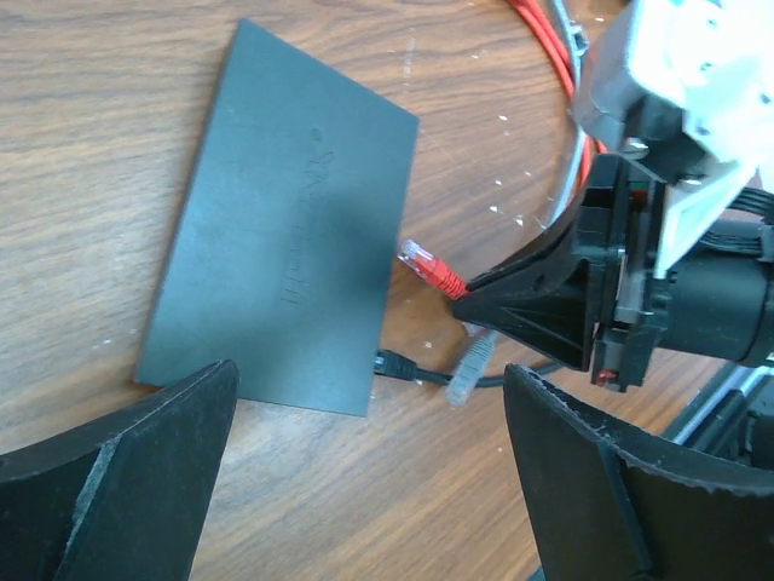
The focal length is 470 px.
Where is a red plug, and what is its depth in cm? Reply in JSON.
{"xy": [423, 263], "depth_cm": 26.0}
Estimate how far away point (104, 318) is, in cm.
18.7
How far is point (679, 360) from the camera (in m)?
0.441
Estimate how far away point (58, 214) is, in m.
0.181
